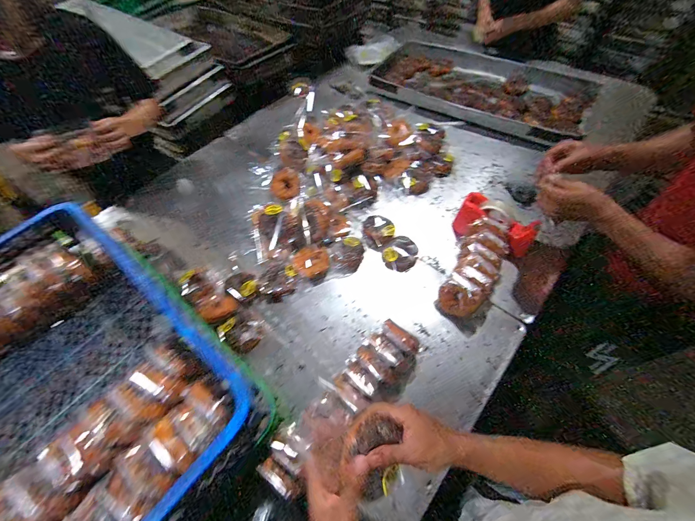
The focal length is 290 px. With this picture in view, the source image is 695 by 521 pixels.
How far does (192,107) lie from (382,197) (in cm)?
87.8

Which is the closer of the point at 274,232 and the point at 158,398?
the point at 158,398

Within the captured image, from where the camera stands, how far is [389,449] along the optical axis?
374mm

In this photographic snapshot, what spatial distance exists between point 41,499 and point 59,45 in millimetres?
1018

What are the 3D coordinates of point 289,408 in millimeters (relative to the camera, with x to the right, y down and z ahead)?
(-115, 292, 581)

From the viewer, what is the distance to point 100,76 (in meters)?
0.841

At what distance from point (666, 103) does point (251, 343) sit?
29.23 inches

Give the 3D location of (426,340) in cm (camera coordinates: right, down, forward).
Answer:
(18.2, 18.5, 67.8)

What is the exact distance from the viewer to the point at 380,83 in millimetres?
1191

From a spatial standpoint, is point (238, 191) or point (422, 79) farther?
point (422, 79)

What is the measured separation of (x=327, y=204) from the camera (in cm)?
80.1

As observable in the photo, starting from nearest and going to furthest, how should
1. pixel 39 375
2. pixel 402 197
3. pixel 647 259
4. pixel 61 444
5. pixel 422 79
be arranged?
1. pixel 61 444
2. pixel 647 259
3. pixel 39 375
4. pixel 402 197
5. pixel 422 79

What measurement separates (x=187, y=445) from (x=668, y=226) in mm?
748

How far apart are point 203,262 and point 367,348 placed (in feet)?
1.711

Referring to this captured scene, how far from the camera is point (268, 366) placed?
0.645 metres

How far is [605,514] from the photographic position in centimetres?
26.9

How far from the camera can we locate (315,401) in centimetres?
58.9

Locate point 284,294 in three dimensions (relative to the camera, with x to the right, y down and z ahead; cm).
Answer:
(-16.0, 8.6, 74.1)

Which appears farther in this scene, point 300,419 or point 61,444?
point 300,419

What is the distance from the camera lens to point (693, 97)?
26.1cm

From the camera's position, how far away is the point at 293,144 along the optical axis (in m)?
0.897

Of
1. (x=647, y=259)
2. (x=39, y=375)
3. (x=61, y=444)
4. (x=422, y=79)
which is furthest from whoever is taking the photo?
(x=422, y=79)

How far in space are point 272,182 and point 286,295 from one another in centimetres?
40.0
